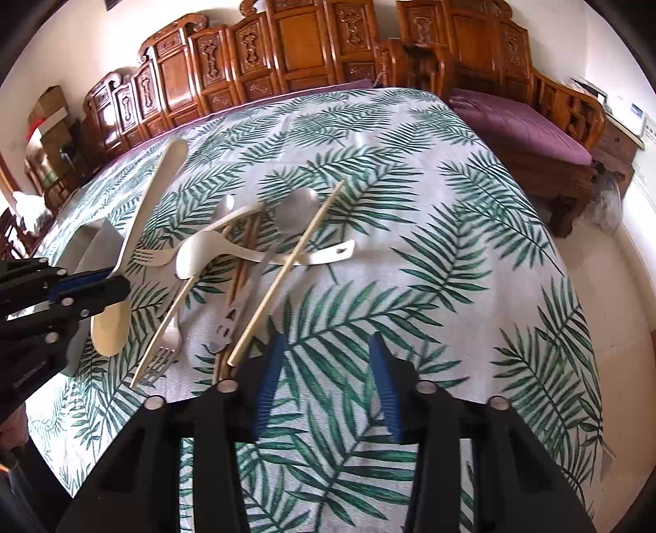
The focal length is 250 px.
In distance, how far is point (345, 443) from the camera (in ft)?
0.395

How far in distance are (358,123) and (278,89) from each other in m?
0.920

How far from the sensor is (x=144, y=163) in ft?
1.512

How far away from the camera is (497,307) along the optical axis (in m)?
0.150

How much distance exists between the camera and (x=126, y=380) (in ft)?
0.513

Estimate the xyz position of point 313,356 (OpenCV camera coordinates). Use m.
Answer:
(-0.009, 0.050, 0.154)

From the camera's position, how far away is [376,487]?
0.102 metres

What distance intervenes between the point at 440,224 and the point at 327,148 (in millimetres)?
189

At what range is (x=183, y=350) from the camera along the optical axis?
0.168 metres

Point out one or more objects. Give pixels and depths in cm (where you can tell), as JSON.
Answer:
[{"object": "leaf-print tablecloth", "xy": [409, 246], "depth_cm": 19.2}, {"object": "purple-cushioned bench", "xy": [524, 127]}, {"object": "metal fork", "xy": [167, 352], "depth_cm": 16.8}, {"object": "pale chopstick", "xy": [279, 278], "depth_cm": 18.9}]

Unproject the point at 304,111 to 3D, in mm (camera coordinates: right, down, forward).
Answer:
(-42, -322, 416)

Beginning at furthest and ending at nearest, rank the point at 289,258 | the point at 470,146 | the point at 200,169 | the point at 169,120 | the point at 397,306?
the point at 169,120 > the point at 200,169 > the point at 470,146 > the point at 289,258 > the point at 397,306

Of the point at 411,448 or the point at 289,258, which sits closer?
the point at 411,448

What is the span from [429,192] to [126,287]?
0.267m

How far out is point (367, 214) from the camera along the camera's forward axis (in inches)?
8.61

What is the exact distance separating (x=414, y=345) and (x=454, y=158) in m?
0.244

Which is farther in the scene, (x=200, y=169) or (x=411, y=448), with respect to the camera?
(x=200, y=169)

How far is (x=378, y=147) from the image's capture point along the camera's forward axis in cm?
28.8
